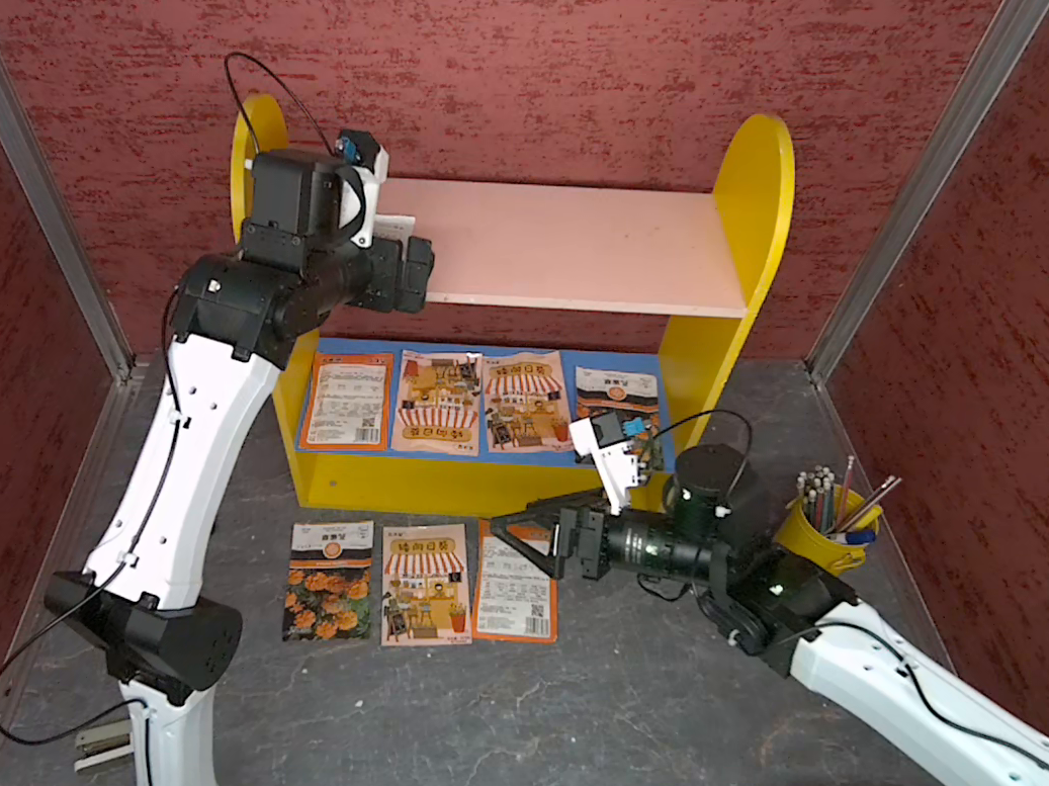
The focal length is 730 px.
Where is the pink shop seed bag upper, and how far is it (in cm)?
(424, 566), 98.5 cm
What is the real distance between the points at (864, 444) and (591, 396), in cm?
50.1
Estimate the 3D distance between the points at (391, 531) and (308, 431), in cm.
18.8
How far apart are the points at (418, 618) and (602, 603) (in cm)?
24.3
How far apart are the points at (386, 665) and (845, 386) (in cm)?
88.5
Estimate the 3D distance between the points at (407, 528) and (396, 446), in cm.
15.7
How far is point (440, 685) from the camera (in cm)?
89.0
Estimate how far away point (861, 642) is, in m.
0.512
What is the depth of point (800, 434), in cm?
116.4
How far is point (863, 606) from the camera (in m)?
0.538
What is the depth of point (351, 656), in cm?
91.1
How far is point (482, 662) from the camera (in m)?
0.911
